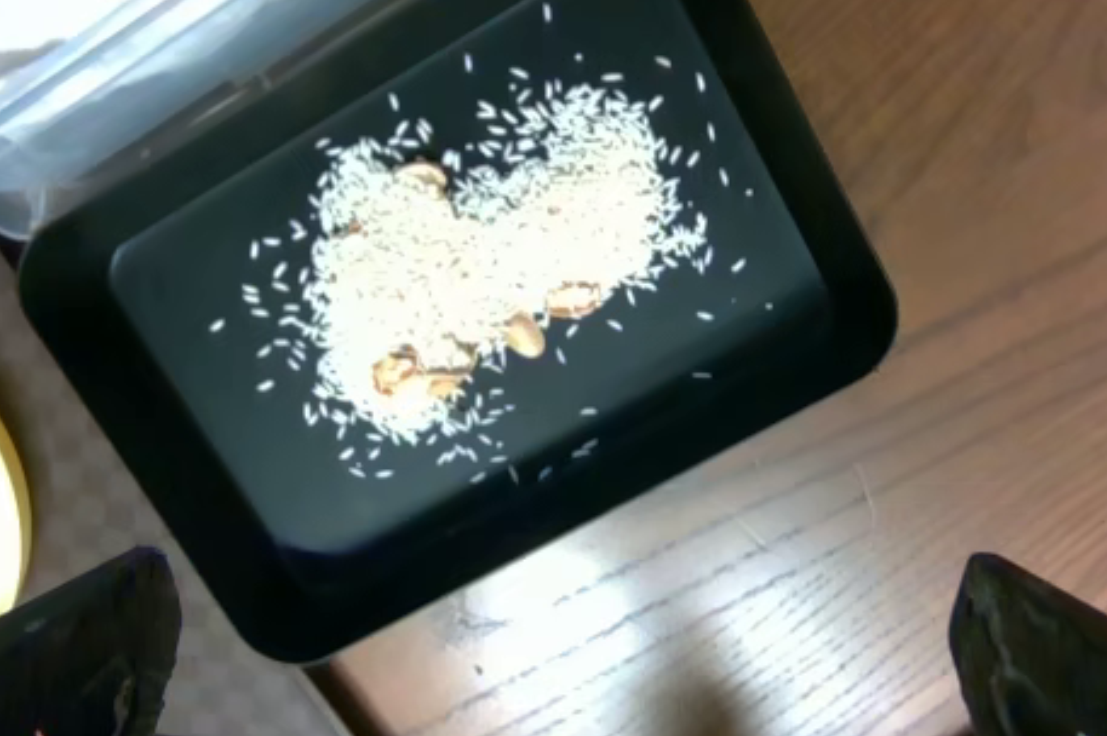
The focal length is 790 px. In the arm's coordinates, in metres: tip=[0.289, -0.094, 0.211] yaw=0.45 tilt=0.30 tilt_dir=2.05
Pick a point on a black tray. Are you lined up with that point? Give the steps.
Black tray: at (323, 545)
Where the gripper would land: (563, 352)
Error right in the picture ≈ -0.101 m
Error up in the picture ≈ -0.085 m
Picture right, in the arm's axes = (cos(yaw), sin(yaw)) = (cos(0.45), sin(0.45)) = (0.900, 0.435)
Picture up, in the arm's axes = (-sin(yaw), cos(yaw)) = (-0.435, 0.900)
Move = error right · picture right + error up · picture up = -0.101 · (0.900, 0.435) + (-0.085) · (-0.435, 0.900) = (-0.054, -0.120) m
New position = tip + move = (0.289, -0.094) + (-0.054, -0.120) = (0.235, -0.214) m
Length of the move = √((-0.054)² + (-0.120)²) = 0.132 m
Lined up (within 0.02 m)? 0.132 ≥ 0.02, so no
